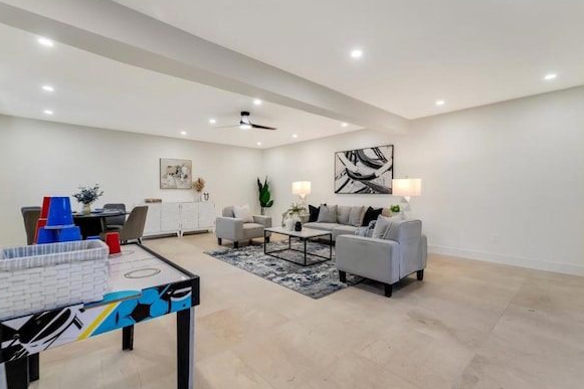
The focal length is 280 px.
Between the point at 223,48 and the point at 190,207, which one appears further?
the point at 190,207

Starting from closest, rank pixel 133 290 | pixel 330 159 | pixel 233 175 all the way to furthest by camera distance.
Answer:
pixel 133 290
pixel 330 159
pixel 233 175

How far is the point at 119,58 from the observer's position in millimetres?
2458

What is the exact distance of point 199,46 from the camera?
2679 mm

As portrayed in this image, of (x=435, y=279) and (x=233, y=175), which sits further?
(x=233, y=175)

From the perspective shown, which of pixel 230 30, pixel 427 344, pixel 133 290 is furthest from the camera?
pixel 230 30

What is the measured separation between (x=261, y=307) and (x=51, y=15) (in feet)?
9.28

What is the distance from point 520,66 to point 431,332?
3.15 meters

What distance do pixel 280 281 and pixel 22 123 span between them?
5.97 meters

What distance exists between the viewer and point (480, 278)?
3646 mm

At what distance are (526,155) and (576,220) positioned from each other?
112 cm

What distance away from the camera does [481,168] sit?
4.62 m

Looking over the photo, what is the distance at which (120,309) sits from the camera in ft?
3.55

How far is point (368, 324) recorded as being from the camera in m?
2.42

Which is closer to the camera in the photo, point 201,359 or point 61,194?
point 201,359

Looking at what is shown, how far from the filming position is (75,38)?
2152 mm

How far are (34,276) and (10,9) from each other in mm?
1969

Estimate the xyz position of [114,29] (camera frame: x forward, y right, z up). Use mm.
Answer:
(2189, -1363, 1260)

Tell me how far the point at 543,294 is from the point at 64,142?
27.6ft

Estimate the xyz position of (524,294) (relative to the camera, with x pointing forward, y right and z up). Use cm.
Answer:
(311, 267, -115)

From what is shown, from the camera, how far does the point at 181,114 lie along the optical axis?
516 cm

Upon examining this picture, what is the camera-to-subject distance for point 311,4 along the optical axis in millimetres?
2223

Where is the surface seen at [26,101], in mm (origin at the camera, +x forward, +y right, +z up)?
(4498, -4188, 1468)
